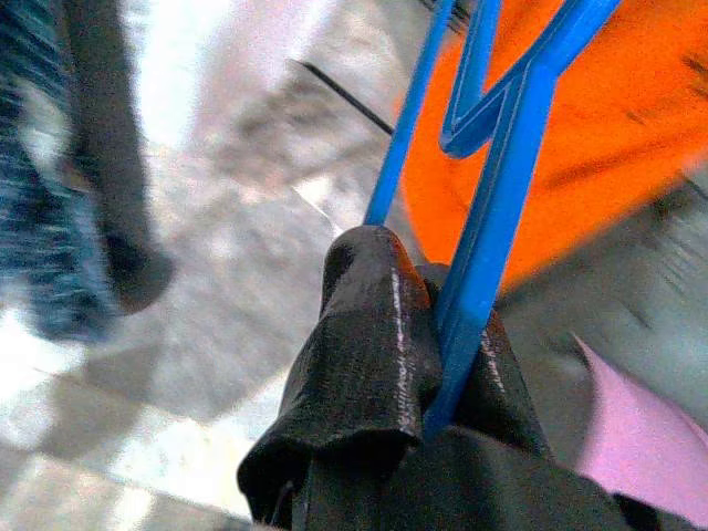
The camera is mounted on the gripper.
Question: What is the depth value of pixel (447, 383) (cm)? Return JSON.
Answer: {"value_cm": 6.0}

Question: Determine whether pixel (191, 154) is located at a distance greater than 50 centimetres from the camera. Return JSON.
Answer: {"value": true}

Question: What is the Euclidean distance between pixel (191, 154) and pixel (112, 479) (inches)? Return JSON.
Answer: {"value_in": 21.9}

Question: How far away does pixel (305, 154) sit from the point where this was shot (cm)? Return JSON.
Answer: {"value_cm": 97.9}

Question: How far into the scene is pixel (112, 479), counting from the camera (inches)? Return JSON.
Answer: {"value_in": 23.1}

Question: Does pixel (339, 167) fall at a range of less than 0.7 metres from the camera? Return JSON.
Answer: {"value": false}

